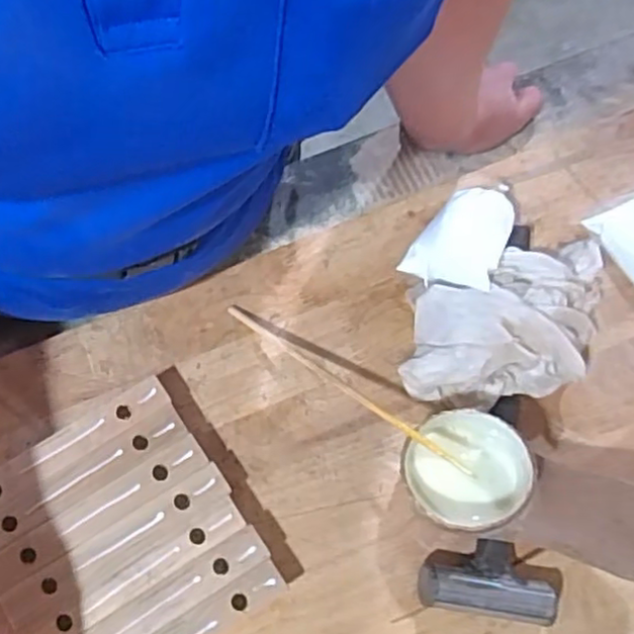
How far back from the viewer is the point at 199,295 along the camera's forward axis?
52.5 cm

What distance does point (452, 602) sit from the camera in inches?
18.71

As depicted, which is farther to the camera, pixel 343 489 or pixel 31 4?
pixel 343 489

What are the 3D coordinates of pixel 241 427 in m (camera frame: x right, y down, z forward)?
(-0.064, 0.087, 0.503)

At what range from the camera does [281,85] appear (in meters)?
0.24

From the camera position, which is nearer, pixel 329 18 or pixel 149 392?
pixel 329 18

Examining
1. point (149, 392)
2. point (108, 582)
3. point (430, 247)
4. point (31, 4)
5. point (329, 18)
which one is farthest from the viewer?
point (430, 247)

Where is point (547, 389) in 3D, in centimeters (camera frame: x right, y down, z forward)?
(15.7, 5.7, 54.1)

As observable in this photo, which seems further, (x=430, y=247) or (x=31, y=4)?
(x=430, y=247)

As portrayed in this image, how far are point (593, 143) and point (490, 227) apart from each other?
0.452ft

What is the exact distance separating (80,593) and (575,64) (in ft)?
2.04

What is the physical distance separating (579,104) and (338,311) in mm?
297

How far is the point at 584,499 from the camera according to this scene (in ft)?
1.65

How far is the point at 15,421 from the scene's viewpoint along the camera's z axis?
46.5 centimetres

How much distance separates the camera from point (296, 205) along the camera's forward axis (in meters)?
0.59

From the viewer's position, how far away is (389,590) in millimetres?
496

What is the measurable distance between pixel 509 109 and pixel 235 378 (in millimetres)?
326

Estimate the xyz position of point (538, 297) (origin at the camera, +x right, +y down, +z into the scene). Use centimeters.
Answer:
(14.9, -1.1, 54.1)

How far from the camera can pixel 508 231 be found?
22.28 inches

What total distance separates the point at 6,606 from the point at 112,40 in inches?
14.75

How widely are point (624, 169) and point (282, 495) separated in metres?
0.40

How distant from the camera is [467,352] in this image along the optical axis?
1.711 ft

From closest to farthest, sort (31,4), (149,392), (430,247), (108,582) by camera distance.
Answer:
(31,4) → (108,582) → (149,392) → (430,247)
